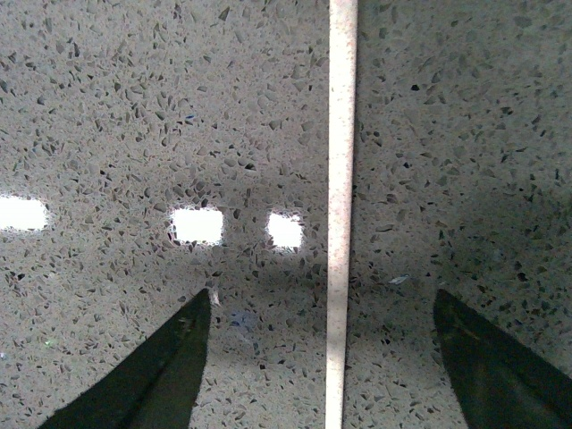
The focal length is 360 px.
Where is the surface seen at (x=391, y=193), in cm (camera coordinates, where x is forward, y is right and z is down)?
(10.0, 2.9, -0.7)

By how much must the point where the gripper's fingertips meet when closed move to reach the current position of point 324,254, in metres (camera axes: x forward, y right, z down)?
(0.006, 0.004, -0.012)

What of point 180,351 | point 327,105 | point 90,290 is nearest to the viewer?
point 180,351

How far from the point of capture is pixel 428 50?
90mm

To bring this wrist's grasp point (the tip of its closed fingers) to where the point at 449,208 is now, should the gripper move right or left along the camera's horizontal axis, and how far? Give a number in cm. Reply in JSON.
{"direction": "right", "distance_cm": 3.8}

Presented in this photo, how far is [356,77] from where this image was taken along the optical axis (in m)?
0.094

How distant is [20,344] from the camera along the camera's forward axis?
0.426 ft

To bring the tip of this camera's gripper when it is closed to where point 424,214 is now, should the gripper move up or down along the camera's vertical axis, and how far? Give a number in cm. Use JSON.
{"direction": "up", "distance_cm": 2.4}

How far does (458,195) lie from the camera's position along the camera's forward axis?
0.098 metres

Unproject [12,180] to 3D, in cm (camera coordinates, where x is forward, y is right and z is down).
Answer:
(11.5, -8.9, -1.3)

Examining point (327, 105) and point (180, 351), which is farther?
point (327, 105)

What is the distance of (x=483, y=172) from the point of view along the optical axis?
96 mm

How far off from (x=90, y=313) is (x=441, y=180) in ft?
0.399

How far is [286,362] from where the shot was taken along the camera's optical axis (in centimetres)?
11.7

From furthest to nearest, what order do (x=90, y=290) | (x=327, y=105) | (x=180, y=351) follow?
(x=90, y=290), (x=327, y=105), (x=180, y=351)

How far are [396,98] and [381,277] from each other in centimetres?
5.1

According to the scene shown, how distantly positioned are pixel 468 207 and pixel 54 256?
0.132 metres

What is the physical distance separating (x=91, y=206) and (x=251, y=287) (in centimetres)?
5.7

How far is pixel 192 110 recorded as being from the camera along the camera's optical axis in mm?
102

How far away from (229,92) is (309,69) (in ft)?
0.076

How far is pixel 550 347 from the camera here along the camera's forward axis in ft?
0.341

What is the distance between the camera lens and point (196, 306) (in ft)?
0.292

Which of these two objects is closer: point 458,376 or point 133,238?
point 458,376

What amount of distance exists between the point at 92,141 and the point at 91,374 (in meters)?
0.084

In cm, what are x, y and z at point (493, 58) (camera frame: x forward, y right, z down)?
(8.9, 5.2, -4.1)

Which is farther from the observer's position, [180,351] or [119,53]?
[119,53]

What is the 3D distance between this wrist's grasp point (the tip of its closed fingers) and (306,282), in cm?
1.0
